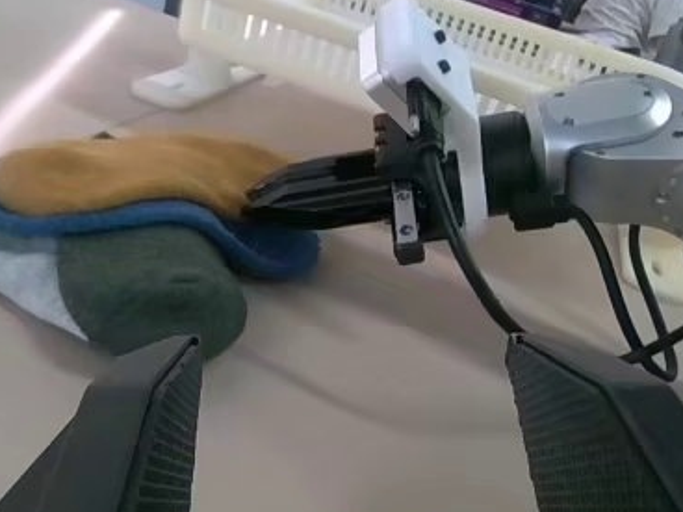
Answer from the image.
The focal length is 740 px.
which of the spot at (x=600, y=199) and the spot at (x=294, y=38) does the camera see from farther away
The spot at (x=294, y=38)
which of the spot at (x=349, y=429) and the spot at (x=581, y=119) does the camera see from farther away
The spot at (x=581, y=119)
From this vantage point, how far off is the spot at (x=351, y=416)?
27.6 cm
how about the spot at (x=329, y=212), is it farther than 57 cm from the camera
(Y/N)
N
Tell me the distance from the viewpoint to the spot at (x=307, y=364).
29.8 cm
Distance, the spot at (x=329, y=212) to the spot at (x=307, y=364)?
7.4 cm
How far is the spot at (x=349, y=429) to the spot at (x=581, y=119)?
16.6 cm
